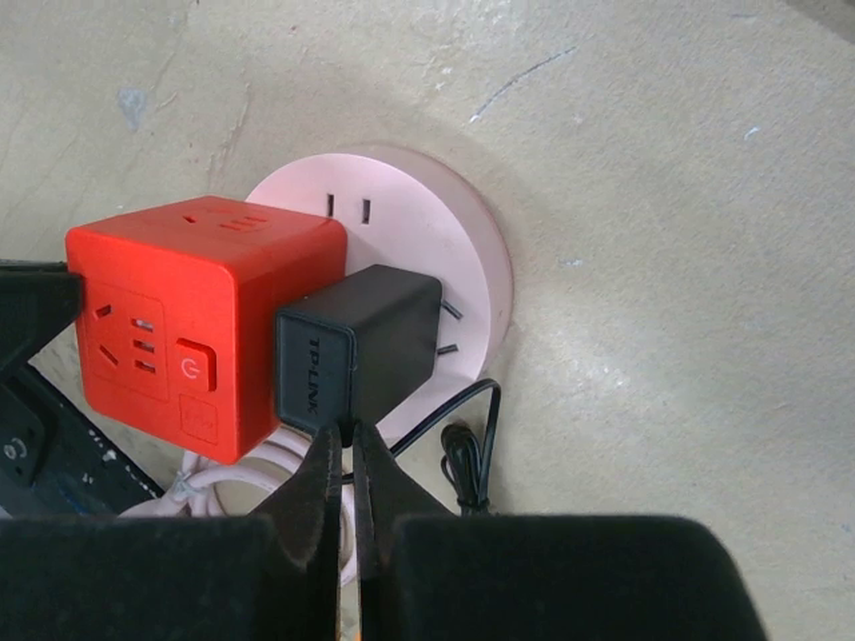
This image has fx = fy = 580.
If the robot clears objects from right to left in the image, which does it pick first, the red cube socket near (191,266) or the black plug near (357,330)? the black plug
If a wiper moved leftward across the whole photo, which would it pass later, the black plug near (357,330) or the red cube socket near (191,266)? the red cube socket
